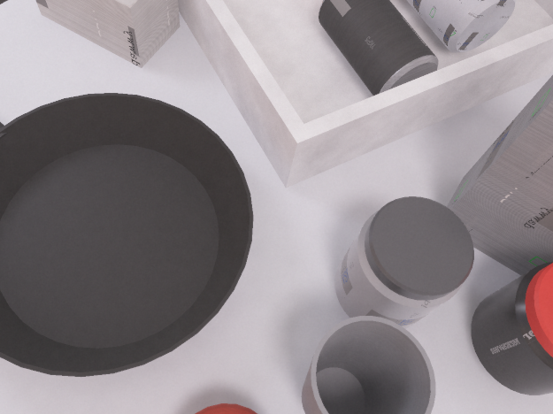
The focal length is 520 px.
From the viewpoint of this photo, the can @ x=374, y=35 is 48.7 centimeters away.
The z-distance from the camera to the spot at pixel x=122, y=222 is 44.1 centimeters.
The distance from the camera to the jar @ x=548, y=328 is 34.2 centimeters.
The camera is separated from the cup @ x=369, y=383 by 38.9 centimeters.
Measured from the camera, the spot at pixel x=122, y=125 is 46.4 centimeters away.
